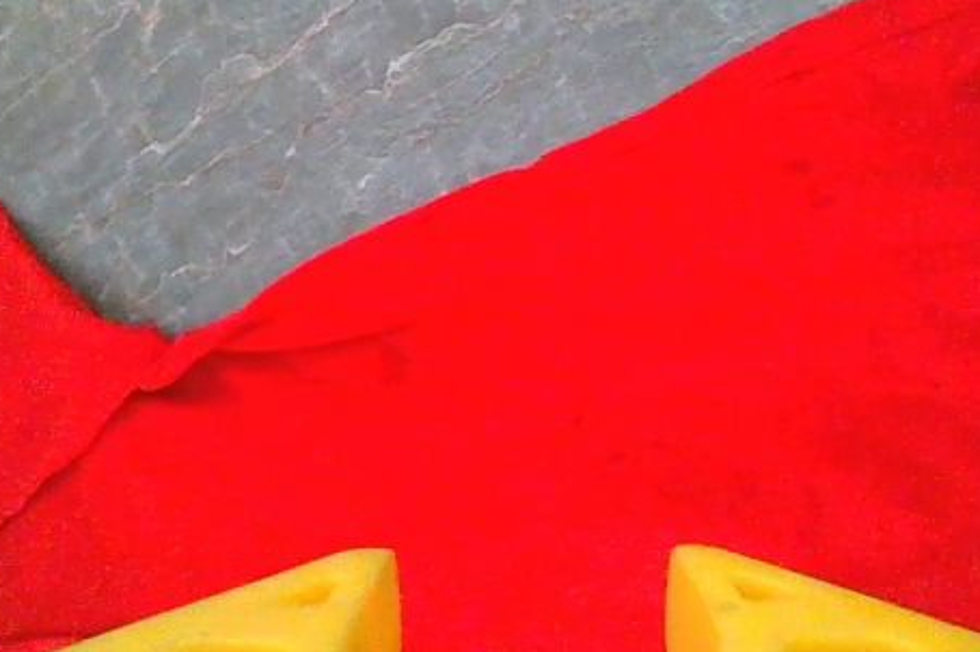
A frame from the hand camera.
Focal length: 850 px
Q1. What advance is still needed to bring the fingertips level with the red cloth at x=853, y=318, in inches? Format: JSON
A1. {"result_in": 5.1}

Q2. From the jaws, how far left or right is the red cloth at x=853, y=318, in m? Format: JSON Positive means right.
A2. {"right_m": 0.087}

